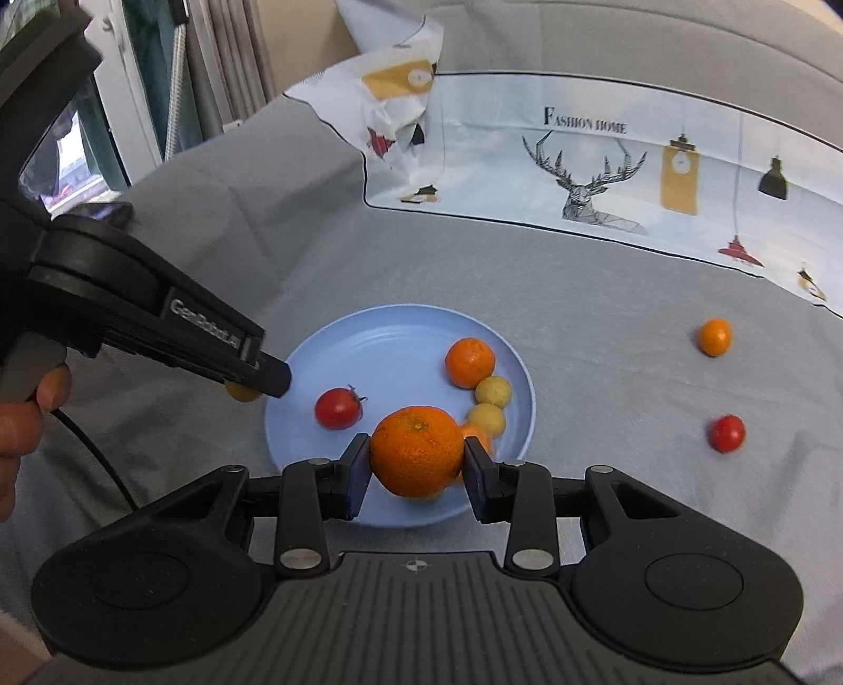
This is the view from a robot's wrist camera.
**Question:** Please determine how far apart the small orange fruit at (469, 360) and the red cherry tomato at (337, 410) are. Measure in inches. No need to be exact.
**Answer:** ~4 inches

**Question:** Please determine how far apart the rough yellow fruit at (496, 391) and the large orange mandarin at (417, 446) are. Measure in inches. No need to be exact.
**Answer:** ~7 inches

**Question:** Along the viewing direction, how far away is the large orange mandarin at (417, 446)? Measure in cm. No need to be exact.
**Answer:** Somewhere near 12 centimeters.

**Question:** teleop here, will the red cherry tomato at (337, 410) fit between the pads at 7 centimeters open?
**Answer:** yep

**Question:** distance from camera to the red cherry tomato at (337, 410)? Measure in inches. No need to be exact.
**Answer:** I'd say 11 inches.

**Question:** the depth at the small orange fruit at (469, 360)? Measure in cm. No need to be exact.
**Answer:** Maybe 29 centimeters.

